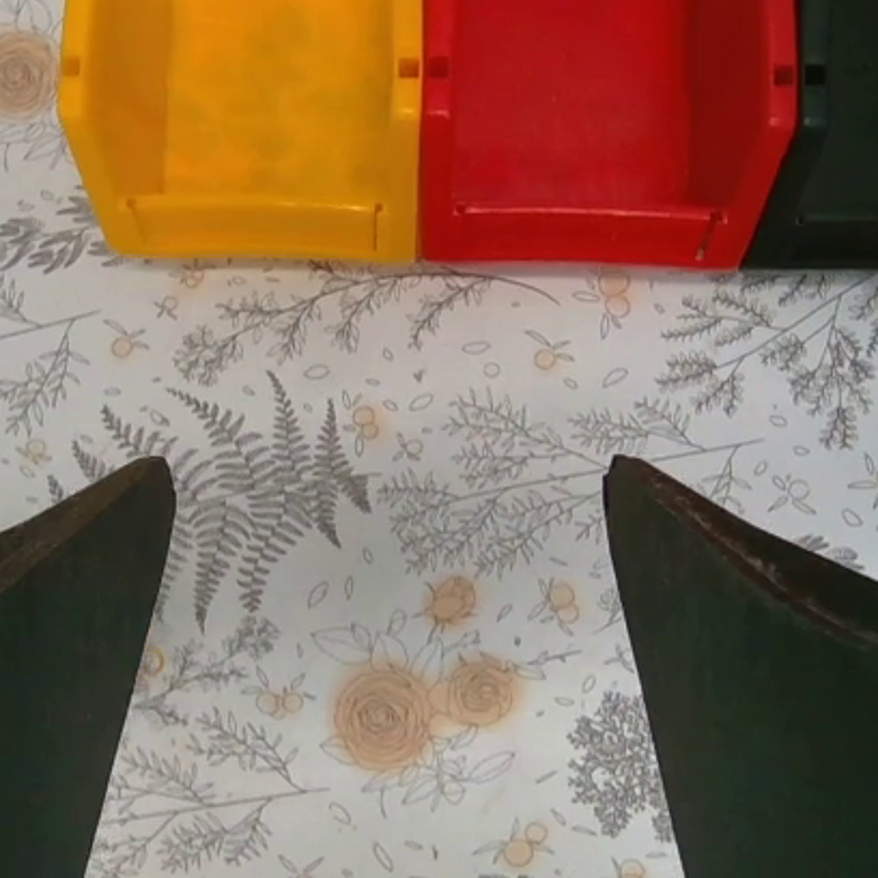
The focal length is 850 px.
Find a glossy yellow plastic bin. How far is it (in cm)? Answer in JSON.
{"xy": [244, 80], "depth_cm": 35.7}
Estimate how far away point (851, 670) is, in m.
0.071
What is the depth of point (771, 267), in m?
0.316
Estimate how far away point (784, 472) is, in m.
0.345
